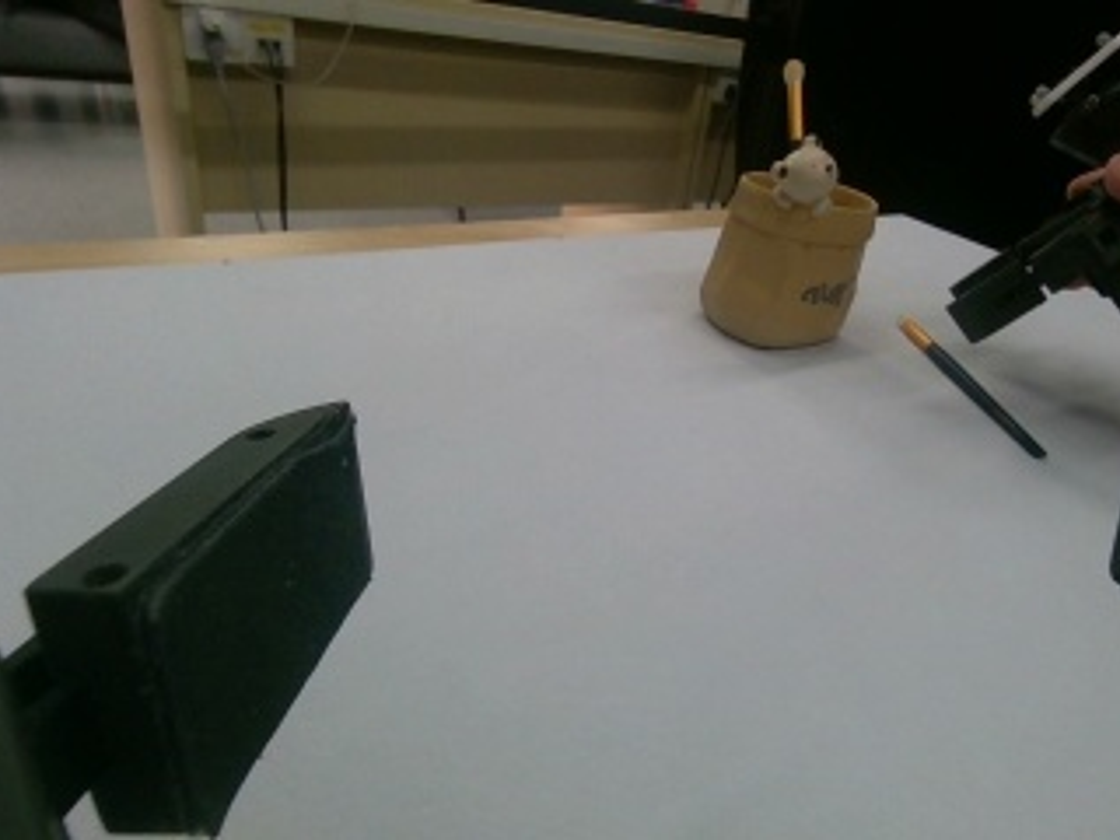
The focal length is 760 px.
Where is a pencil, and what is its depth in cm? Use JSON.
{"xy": [911, 327], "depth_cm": 45.6}
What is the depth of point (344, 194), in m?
1.56
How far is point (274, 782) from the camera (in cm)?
16.3
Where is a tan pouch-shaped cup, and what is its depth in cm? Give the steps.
Position in the image: (789, 253)
Edge pixels: (760, 344), (806, 208)
Size in pixels = sqrt((806 - 760)^2 + (344 - 208)^2) = 144 px
Real size ≈ 7.1 cm
Distance = focal length * real size / size in pixels = 760 * 7.1 / 144 = 37.5 cm
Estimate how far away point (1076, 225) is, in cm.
33.4
